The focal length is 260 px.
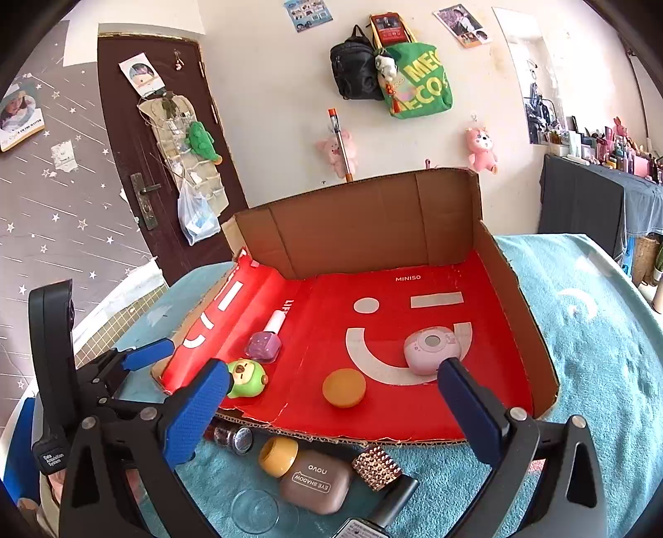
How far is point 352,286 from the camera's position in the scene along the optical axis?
1.175 feet

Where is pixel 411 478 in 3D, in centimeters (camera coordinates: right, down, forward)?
(5.2, 12.7, 12.7)

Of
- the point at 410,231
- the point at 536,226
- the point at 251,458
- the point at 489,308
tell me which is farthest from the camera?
the point at 536,226

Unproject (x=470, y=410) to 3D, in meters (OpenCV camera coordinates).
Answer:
(0.050, 0.044, 0.074)

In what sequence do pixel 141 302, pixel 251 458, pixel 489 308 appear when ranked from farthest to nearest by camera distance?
pixel 141 302
pixel 489 308
pixel 251 458

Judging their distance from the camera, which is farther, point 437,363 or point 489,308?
point 489,308

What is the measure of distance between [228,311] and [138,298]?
2.240 feet

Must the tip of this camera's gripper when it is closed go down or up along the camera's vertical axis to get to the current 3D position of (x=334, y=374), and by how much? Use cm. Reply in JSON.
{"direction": "down", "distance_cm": 4.1}

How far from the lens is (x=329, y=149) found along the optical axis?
115.2 centimetres

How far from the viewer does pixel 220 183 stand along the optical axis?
4.002ft

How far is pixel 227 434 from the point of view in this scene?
0.183 meters

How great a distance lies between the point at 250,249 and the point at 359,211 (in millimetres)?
195

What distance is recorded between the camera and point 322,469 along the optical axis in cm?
14.8

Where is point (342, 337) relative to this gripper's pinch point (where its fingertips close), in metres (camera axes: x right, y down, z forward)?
(0.011, 0.019, 0.149)

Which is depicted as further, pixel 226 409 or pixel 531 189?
pixel 531 189

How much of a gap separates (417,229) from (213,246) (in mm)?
1158

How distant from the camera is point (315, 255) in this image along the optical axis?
15.12 inches

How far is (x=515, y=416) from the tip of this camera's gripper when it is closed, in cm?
9.2

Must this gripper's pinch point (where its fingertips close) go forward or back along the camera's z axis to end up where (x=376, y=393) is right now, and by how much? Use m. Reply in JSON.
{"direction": "forward", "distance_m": 0.079}

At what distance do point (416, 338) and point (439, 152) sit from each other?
1241 mm

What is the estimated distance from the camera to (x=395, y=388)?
207 millimetres

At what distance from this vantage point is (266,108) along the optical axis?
3.702 ft

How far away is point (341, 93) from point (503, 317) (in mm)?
1263

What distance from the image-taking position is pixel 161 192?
34.77 inches

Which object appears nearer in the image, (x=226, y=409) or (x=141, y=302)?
(x=226, y=409)

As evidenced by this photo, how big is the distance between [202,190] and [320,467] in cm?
129.4

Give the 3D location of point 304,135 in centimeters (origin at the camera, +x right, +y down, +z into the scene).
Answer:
(-15.2, -82.4, 119.4)
